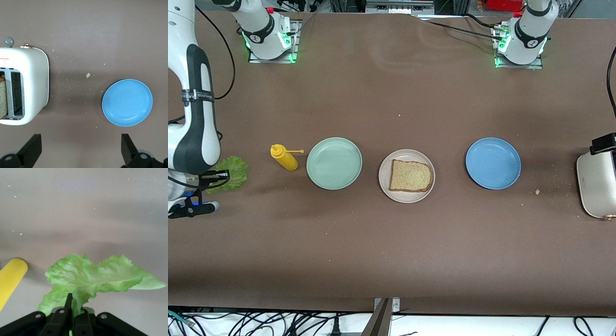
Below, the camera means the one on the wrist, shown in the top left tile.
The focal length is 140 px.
Q: How far does the TCP still need to travel forward to reach the level of the toaster at x=30, y=87 (m)?
A: 0.206 metres
Q: In image terms, is the toaster at x=30, y=87 left of the end effector? (Y/N)
A: Y
